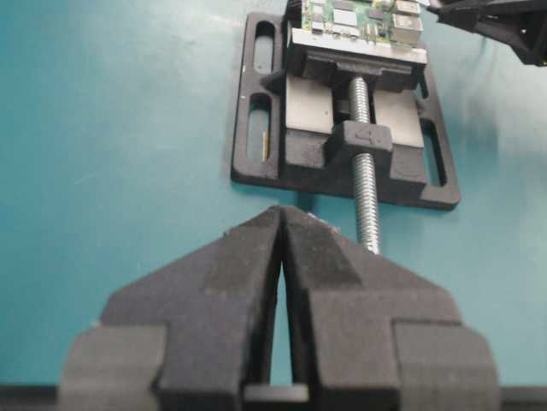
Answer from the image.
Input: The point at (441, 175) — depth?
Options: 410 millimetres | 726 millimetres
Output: 410 millimetres
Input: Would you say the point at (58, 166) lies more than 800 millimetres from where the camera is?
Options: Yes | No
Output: No
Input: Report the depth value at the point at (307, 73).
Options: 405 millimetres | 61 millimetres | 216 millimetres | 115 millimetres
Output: 405 millimetres
